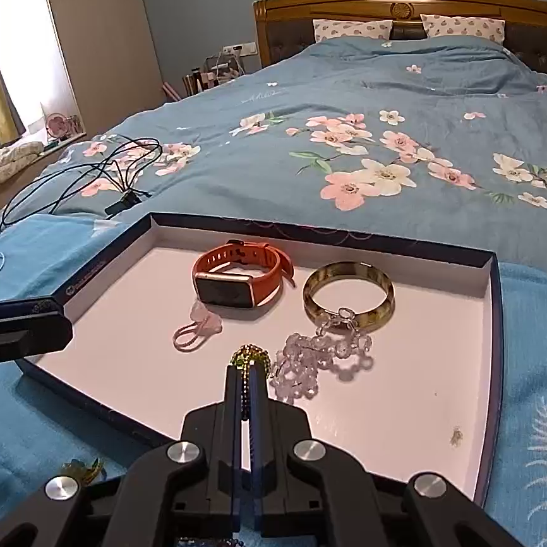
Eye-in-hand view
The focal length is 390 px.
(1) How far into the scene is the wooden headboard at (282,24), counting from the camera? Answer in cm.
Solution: 192.1 cm
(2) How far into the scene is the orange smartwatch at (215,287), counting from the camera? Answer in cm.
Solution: 26.6 cm
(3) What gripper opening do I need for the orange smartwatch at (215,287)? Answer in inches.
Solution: 2.7 in
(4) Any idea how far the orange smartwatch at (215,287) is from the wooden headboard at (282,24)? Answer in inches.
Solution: 89.0 in
